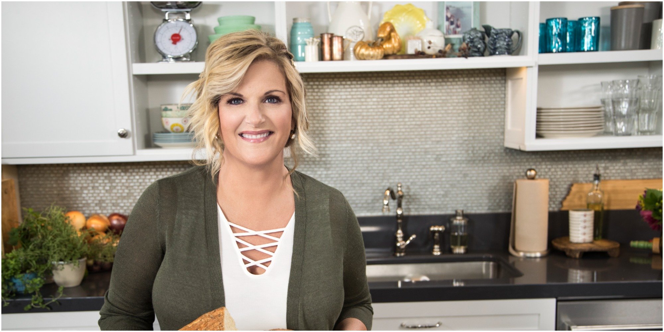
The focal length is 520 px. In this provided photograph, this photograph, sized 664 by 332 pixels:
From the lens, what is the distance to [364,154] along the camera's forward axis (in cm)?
255

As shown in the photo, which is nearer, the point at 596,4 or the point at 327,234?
the point at 327,234

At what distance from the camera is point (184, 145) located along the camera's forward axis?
2.30m

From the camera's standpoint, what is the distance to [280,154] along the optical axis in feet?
4.26

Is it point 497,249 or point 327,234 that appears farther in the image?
point 497,249

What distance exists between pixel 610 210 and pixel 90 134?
245 centimetres

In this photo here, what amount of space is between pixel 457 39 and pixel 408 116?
1.40 feet

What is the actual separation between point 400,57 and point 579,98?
3.24 feet

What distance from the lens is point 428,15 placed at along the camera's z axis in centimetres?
247

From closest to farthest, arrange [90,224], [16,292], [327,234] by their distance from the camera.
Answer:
[327,234], [16,292], [90,224]

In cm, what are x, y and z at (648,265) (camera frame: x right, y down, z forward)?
(135, 42, 220)

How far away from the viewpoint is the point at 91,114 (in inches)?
85.0

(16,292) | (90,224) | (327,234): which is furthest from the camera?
(90,224)

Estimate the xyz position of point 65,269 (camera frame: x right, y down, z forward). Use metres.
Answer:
(-1.03, 0.40, 2.00)

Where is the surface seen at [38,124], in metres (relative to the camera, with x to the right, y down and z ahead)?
(-1.23, -0.18, 2.16)

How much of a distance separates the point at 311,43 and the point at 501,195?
47.8 inches

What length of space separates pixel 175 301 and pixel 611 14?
223 cm

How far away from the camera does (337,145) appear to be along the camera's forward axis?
2.54 metres

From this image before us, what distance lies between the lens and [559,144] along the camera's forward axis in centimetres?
225

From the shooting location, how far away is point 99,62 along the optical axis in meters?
2.13

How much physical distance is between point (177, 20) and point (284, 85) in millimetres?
1274

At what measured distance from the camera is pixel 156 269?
121 centimetres

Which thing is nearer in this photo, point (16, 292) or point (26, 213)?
point (16, 292)
